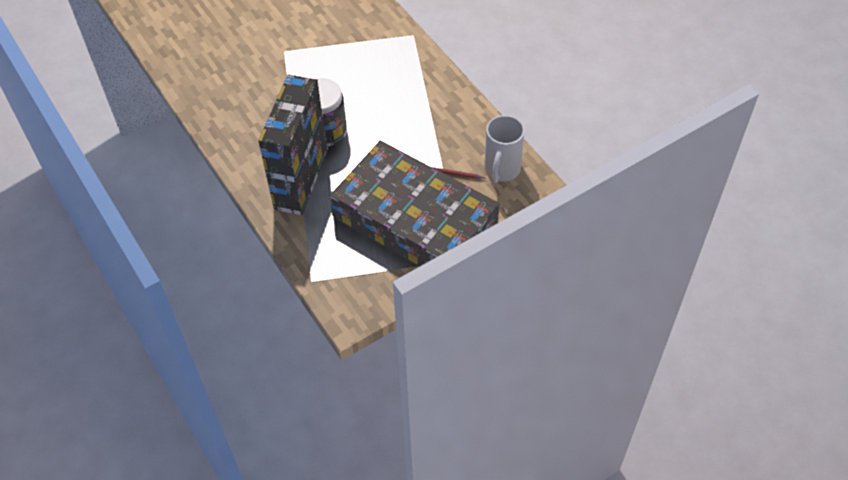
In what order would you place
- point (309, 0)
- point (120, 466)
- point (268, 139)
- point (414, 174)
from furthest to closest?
point (120, 466) → point (309, 0) → point (414, 174) → point (268, 139)

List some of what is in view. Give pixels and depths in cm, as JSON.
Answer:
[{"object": "box", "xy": [294, 144], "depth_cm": 175.0}]

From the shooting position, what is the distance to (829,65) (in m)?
3.091

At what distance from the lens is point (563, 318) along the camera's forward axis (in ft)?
4.979

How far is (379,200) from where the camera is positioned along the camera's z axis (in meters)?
1.817

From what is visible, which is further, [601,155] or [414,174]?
[601,155]

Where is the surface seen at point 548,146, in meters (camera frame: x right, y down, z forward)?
(0.349, -0.262, 2.932)

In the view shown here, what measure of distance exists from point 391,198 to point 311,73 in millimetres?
406

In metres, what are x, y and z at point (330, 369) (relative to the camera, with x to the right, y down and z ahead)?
(-0.228, 0.316, 2.547)

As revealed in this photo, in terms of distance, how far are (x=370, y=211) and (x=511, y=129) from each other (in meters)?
0.308

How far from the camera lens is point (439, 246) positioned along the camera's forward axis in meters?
1.761

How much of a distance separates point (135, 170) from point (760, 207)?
1.711 metres

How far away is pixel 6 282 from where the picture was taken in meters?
2.701

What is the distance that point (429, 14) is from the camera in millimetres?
3234

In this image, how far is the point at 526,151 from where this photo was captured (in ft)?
6.440

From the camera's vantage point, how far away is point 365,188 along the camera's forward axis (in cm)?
183.2

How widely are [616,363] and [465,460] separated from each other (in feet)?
1.041

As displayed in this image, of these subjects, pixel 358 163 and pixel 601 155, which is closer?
pixel 358 163
